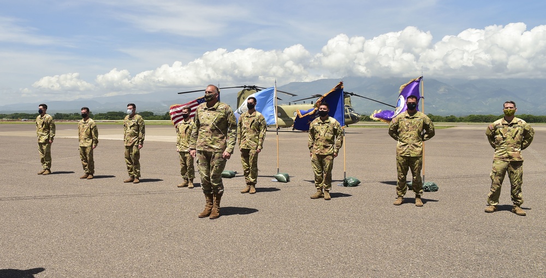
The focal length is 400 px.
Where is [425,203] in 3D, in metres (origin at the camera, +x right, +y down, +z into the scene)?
(3.05, 1.30, 8.04)

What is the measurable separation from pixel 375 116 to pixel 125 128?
7.07 m

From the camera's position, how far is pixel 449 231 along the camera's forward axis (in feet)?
19.8

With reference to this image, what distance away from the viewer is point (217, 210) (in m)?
6.98

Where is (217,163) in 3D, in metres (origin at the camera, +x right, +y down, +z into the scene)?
(-0.97, 0.42, 6.93)

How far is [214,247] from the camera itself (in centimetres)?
534

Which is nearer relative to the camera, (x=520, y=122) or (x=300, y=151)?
(x=520, y=122)

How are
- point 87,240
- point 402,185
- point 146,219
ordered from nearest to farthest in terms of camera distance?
point 87,240 < point 146,219 < point 402,185

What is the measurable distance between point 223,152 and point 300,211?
1817mm

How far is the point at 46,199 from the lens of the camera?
8.44m

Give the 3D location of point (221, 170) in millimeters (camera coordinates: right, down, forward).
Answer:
(-905, 546, 7031)

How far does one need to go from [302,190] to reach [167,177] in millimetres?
4383

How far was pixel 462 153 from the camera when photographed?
60.7ft

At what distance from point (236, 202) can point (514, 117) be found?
5.57 metres

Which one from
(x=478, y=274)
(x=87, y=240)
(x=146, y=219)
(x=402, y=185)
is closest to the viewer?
(x=478, y=274)

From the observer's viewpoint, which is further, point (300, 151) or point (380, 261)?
point (300, 151)

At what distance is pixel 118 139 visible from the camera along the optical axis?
28.6 meters

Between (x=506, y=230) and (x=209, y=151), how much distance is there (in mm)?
4870

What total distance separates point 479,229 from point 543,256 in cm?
124

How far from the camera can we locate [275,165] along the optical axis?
14320mm

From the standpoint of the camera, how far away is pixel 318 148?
8.87 m

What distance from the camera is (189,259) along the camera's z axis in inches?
191
